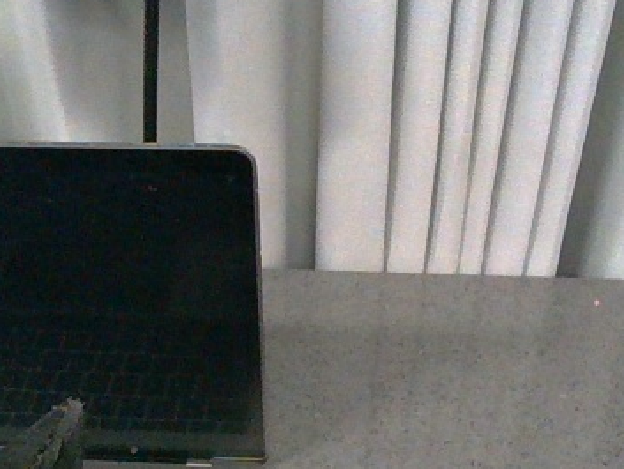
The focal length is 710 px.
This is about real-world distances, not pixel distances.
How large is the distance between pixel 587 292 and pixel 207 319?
15.01 inches

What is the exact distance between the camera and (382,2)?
1.629 ft

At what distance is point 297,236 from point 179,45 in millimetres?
197

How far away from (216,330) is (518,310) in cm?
30.9

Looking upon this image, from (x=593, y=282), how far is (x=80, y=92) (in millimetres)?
459

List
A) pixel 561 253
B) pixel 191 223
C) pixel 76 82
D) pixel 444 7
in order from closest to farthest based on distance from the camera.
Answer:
pixel 191 223
pixel 444 7
pixel 76 82
pixel 561 253

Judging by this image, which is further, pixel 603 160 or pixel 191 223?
pixel 603 160

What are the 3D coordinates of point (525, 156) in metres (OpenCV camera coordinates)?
(0.170, -0.061, 0.563)

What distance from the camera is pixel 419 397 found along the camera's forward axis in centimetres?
48.3

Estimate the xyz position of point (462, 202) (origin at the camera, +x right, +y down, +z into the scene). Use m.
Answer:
(0.125, -0.026, 0.589)

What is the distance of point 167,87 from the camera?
1.888 feet

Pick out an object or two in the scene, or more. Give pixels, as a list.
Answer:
- laptop (7,292)

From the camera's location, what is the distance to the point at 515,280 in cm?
61.7

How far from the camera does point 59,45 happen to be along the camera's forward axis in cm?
52.9

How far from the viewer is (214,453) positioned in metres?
0.418

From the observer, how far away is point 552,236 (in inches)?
23.81

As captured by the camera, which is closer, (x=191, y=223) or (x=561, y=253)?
(x=191, y=223)

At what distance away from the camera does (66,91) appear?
54.8cm
